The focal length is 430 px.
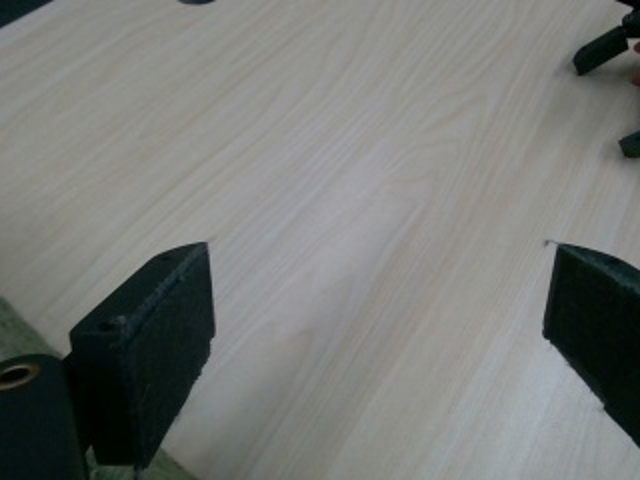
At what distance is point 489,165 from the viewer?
311 mm

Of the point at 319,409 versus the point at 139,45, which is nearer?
the point at 319,409

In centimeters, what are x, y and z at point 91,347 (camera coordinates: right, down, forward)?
(-3.3, 1.5, 6.3)

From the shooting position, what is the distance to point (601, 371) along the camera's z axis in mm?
78

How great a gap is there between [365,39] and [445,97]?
9.2 cm

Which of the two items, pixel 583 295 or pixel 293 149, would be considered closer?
pixel 583 295

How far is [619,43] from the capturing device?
0.338 meters

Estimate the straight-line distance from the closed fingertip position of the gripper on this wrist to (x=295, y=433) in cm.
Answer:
14.5

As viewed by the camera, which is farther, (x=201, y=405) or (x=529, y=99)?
(x=529, y=99)

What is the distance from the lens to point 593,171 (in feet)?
1.020

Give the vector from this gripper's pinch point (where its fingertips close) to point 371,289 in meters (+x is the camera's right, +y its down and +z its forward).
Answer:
(0.015, 0.023, 0.149)

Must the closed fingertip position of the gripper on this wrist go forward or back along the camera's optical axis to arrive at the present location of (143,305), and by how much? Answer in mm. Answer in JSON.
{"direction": "back", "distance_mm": 42}

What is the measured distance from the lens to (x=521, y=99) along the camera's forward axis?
34.7 cm

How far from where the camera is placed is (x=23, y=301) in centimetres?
25.3

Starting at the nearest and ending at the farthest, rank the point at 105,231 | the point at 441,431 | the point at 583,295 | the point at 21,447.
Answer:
the point at 21,447, the point at 583,295, the point at 441,431, the point at 105,231

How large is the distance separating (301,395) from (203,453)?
5.5 cm

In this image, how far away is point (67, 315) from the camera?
249 mm

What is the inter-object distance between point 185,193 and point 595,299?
0.849ft

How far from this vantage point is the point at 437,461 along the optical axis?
215 mm

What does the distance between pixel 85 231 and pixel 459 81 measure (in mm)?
302

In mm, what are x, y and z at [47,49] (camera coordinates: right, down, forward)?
(-222, -156, 360)

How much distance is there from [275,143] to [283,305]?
125 millimetres

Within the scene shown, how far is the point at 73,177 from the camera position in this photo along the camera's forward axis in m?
0.296

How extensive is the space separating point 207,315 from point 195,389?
0.158 m

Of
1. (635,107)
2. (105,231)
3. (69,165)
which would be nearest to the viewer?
(105,231)

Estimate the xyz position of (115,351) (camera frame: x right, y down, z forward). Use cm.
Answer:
(-2.9, 1.6, 6.3)

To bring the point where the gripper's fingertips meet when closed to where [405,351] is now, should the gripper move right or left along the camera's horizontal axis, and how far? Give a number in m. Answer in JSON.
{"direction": "right", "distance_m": 0.032}
